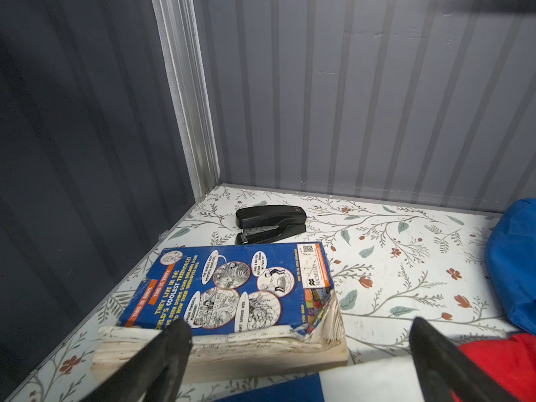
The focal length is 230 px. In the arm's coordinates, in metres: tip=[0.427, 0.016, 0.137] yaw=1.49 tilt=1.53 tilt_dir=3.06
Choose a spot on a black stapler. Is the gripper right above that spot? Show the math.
Black stapler: at (271, 223)
Where the gripper would land: below the image
Offset right in the image ≈ -0.034 m
Offset up in the image ≈ 0.197 m
Image right, in the arm's axes = (cos(yaw), sin(yaw)) = (cos(1.49), sin(1.49)) = (0.081, 0.997)
Image up, in the arm's axes = (-sin(yaw), cos(yaw)) = (-0.997, 0.081)
Move = offset right × image right + offset up × image up = -0.034 × (0.081, 0.997) + 0.197 × (-0.997, 0.081) = (-0.199, -0.018) m
Goal = tip + move = (0.427, 0.016) + (-0.199, -0.018) = (0.228, -0.002) m
Distance to move = √((-0.199)² + (-0.018)²) = 0.200 m
Lined up (within 0.02 m)? 0.200 ≥ 0.02, so no
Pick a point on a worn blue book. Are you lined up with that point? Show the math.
Worn blue book: at (241, 288)
Where the gripper would land: below the image
Offset right in the image ≈ -0.054 m
Offset up in the image ≈ 0.098 m
Image right, in the arm's axes = (cos(yaw), sin(yaw)) = (cos(1.49), sin(1.49)) = (0.081, 0.997)
Image up, in the arm's axes = (-sin(yaw), cos(yaw)) = (-0.997, 0.081)
Move = offset right × image right + offset up × image up = -0.054 × (0.081, 0.997) + 0.098 × (-0.997, 0.081) = (-0.102, -0.046) m
Goal = tip + move = (0.427, 0.016) + (-0.102, -0.046) = (0.325, -0.030) m
Distance to move = √((-0.102)² + (-0.046)²) = 0.112 m
Lined up (within 0.02 m)? 0.112 ≥ 0.02, so no
